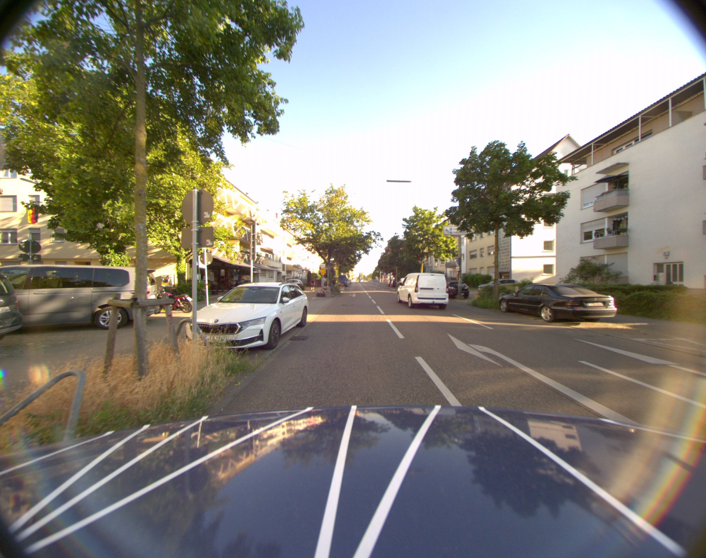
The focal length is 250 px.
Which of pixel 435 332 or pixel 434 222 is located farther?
pixel 434 222

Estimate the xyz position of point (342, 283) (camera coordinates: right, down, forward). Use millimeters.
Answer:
(-2099, 346, 43823)

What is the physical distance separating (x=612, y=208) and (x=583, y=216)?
270cm

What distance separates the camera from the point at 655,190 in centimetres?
1546

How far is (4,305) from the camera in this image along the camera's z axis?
17.3 ft

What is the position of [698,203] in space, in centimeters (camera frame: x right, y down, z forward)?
(1876, -428, 1352)

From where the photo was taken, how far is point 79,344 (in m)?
6.29

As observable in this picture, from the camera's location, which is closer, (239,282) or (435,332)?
(435,332)

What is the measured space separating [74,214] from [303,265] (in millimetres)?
53000

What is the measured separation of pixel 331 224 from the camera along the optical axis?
24619mm

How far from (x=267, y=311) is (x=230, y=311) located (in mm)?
807

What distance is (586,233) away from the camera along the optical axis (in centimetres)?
2214

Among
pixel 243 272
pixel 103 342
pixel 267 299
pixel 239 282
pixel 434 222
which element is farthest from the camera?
pixel 243 272

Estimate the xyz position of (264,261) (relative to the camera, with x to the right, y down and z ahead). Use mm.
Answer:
(-13060, -2871, 36180)

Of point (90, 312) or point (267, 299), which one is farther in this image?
point (90, 312)

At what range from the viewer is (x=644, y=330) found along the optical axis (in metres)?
7.75

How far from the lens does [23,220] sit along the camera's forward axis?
67.0 ft

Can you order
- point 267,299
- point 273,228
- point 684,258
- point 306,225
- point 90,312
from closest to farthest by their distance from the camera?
point 267,299 → point 90,312 → point 684,258 → point 306,225 → point 273,228

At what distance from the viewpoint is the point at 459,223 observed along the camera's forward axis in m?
14.0

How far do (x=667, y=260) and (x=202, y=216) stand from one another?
23823 mm

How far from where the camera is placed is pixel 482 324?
8850 mm

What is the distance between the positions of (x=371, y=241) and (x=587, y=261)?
18.5 meters

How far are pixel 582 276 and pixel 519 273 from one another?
9.40m
